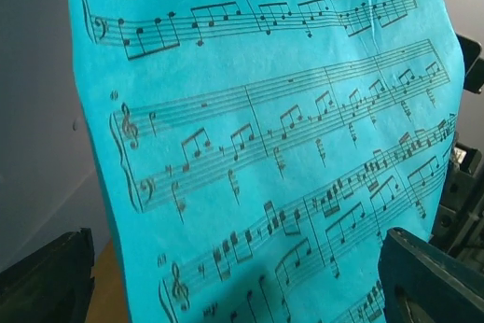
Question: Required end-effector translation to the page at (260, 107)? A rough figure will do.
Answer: I'd say 0.01 metres right, 0.03 metres up and 0.03 metres forward.

